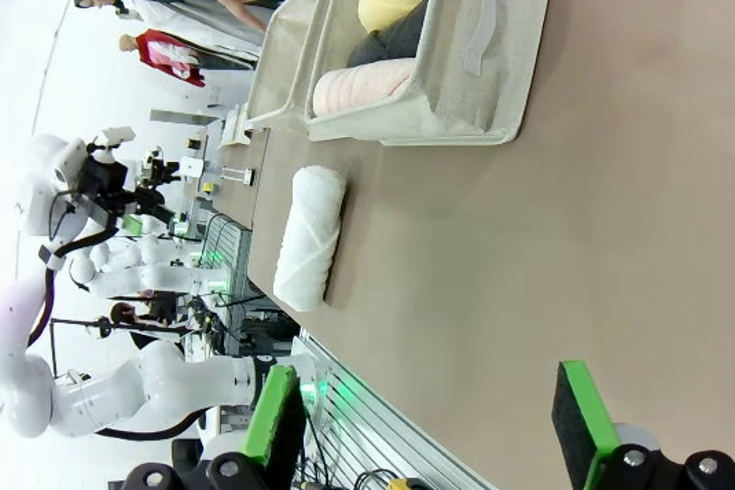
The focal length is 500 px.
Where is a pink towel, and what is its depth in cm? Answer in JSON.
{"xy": [344, 89], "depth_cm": 52.4}
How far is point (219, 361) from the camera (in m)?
0.988
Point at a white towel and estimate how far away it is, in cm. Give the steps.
Pixel: (319, 188)
Endpoints: (296, 309), (323, 167)
Size in the image = sqrt((323 - 296)**2 + (309 - 167)**2) = 145 px
True size ~ 21.8 cm
Distance from the camera = focal length * true size / size in the image = 500 * 21.8 / 145 = 75.2 cm
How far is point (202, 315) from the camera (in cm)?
250.2
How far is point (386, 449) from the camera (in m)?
0.854
